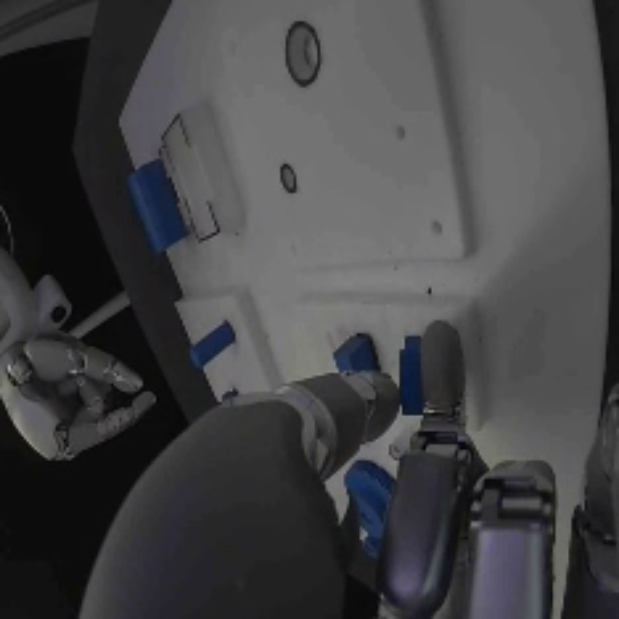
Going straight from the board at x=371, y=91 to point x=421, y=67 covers 0.02 metres.
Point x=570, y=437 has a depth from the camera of 0.12 metres.
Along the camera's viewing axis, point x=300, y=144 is 0.17 metres out.
